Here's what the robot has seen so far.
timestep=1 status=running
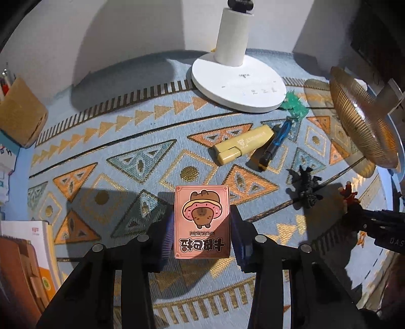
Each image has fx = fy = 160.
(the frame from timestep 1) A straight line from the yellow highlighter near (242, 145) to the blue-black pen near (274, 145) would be 3.6 cm long.
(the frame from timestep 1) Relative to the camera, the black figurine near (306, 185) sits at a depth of 14.8 cm.
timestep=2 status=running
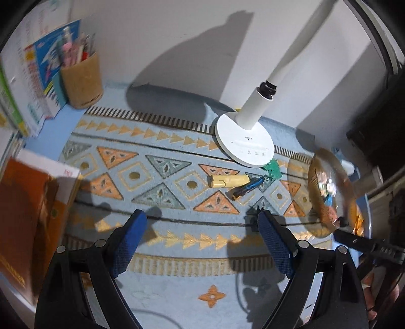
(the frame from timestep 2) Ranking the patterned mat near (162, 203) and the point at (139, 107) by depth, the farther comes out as the point at (139, 107).
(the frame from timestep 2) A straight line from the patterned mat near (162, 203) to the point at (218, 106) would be 28.9 cm long.
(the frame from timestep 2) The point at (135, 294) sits 15.6 cm from the camera.
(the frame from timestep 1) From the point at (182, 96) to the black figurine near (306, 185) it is 19.8 cm.
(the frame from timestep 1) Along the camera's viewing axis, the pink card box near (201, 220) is 10.3 cm out.
